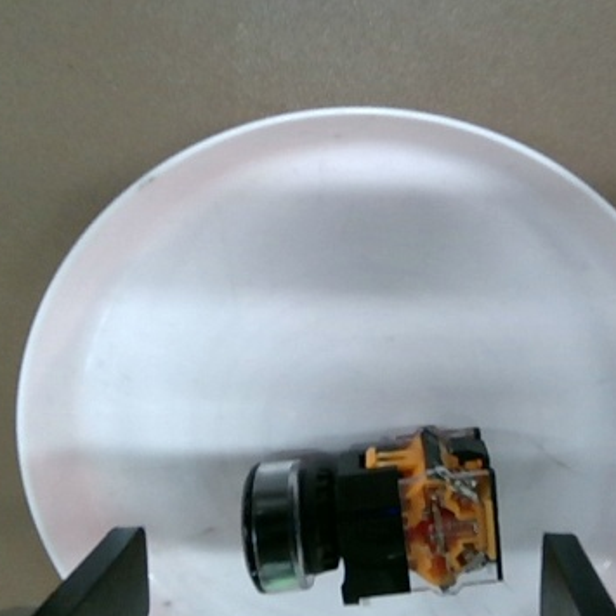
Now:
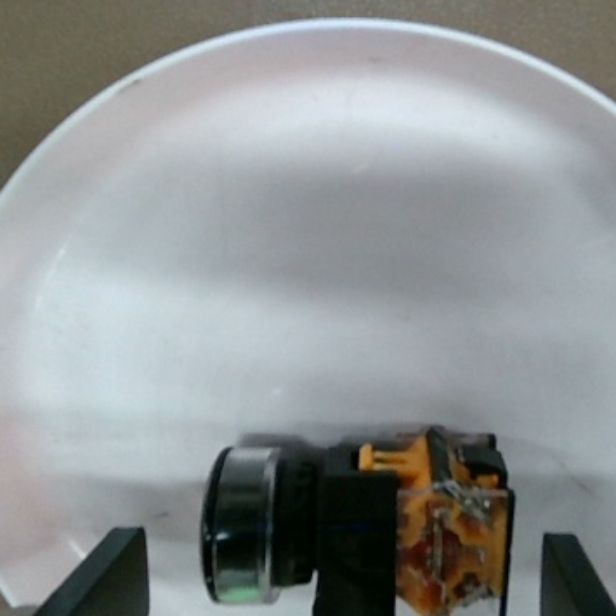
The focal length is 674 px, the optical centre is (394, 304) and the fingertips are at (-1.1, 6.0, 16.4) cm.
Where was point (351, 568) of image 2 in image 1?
[370, 551]
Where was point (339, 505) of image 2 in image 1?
[353, 499]
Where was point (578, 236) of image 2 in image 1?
[523, 254]
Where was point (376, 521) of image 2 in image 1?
[384, 508]
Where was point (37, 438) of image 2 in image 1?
[99, 475]
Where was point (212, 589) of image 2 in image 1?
[257, 581]
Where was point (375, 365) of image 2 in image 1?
[371, 380]
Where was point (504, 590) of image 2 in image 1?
[498, 555]
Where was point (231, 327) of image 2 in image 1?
[249, 363]
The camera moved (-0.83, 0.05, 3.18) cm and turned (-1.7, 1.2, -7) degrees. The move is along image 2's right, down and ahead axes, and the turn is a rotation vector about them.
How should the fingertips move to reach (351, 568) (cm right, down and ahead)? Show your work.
Same point in image 1: (370, 551)
Lens distortion: small
Without the rotation = (370, 551) rotated by (1.7, -1.2, 7) degrees = (328, 523)
Disparity in y = 523 − 568 = -45 px
Pixels from centre = 523 − 304 = 219 px
Depth = (focal length × move down − pixels from centre × move ahead) / disparity = (674 × 0.05 − 219 × 3.18) / (-45) = (33.7 − 696.42) / (-45) = -662.72 / (-45) = 14.7 cm
Right of the camera = (x − centre x) × depth / focal length = (351 − 394) × 14.7 / 674 = -0.9 cm
Down from the camera = (y − centre y) × depth / focal length = (568 − 304) × 14.7 / 674 = 5.8 cm
Offset = (right, down, depth) − fingertips = (-0.9, 5.8, 14.7) − (-1.1, 6.0, 16.4) = (0.2, -0.2, -1.7) cm
Is that point where the fingertips would close? yes
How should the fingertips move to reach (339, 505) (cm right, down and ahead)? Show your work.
Same point in image 1: (353, 499)
Lens distortion: small
Without the rotation = (353, 499) rotated by (1.7, -1.2, 7) degrees = (317, 471)
Disparity in y = 471 − 505 = -34 px
Pixels from centre = 471 − 304 = 167 px
Depth = (focal length × move down − pixels from centre × move ahead) / disparity = (674 × 0.05 − 167 × 3.18) / (-34) = (33.7 − 531.06) / (-34) = -497.36 / (-34) = 14.6 cm
Right of the camera = (x − centre x) × depth / focal length = (339 − 394) × 14.6 / 674 = -1.2 cm
Down from the camera = (y − centre y) × depth / focal length = (505 − 304) × 14.6 / 674 = 4.4 cm
Offset = (right, down, depth) − fingertips = (-1.2, 4.4, 14.6) − (-1.1, 6.0, 16.4) = (-0.1, -1.6, -1.8) cm
Is that point where the fingertips would close? maybe
